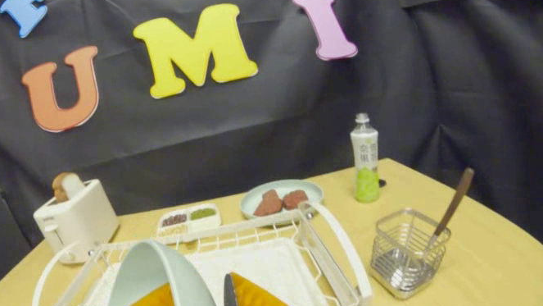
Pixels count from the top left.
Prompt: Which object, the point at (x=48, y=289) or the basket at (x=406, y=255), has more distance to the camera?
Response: The point at (x=48, y=289).

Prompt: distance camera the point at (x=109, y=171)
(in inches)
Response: It's roughly 28.9 in from the lens.

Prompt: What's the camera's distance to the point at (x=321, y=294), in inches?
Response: 12.6 in from the camera.

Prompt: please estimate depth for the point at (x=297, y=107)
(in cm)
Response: Approximately 84.9 cm.

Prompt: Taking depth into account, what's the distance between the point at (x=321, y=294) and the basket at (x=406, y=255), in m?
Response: About 0.136 m apart.

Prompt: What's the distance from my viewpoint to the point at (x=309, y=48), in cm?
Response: 82.4 cm from the camera.

